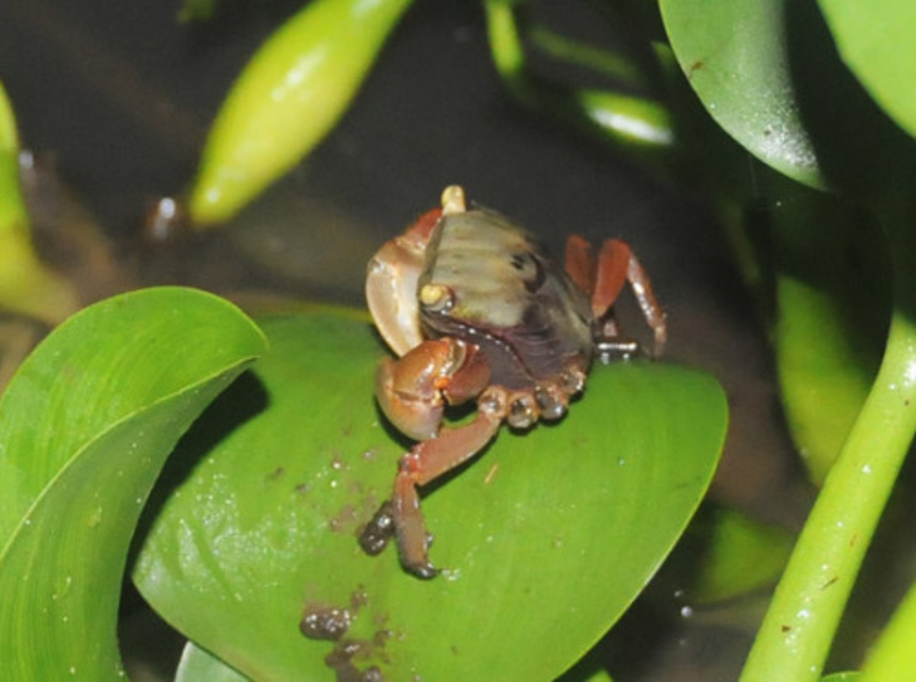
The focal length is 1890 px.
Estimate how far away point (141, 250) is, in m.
0.343
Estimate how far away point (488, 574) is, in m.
0.238
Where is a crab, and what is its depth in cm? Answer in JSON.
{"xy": [484, 343], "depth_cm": 27.8}
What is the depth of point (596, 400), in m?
0.254
